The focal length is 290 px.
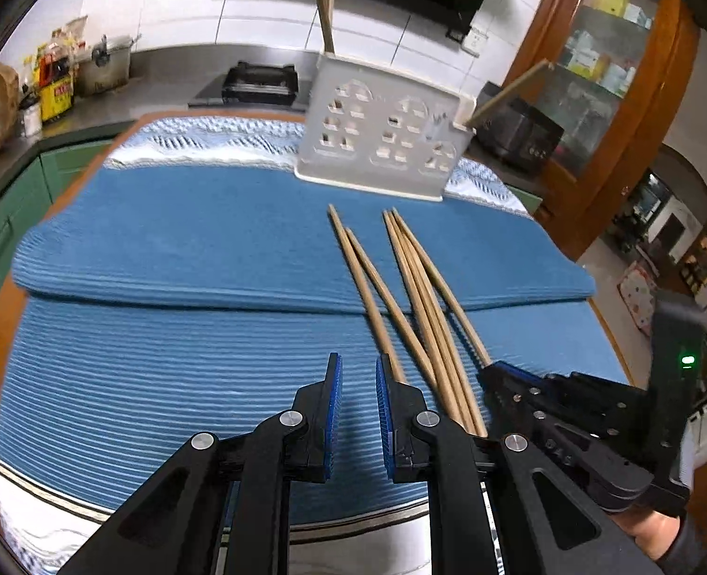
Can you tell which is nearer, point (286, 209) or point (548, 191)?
point (286, 209)

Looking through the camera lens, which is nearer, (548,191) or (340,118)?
(340,118)

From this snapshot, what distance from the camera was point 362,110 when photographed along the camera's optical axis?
0.246 metres

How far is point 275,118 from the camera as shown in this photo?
1.451 ft

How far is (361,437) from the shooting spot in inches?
6.09

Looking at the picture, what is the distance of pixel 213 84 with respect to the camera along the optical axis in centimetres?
59.2

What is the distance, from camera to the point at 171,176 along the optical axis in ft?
0.820

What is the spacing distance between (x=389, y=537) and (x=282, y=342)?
0.139 m

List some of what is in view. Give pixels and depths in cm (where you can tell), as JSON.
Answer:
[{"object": "stove", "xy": [260, 81], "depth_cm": 60.1}, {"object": "blue ribbed mat", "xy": [191, 249], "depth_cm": 19.6}, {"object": "wooden cabinet", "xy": [605, 80]}]

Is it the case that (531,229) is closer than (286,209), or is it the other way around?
(286,209)

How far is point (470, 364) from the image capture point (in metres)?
0.209

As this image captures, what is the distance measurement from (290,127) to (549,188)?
3.024ft

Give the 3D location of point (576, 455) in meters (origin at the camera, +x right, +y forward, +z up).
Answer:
(0.102, 0.086, -0.077)

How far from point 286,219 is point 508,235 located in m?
0.296

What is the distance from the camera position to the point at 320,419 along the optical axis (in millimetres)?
80

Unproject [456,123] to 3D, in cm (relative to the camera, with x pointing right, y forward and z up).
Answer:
(11.2, 26.9, 18.1)

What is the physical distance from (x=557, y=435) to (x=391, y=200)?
0.933ft

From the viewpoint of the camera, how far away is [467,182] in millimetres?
431
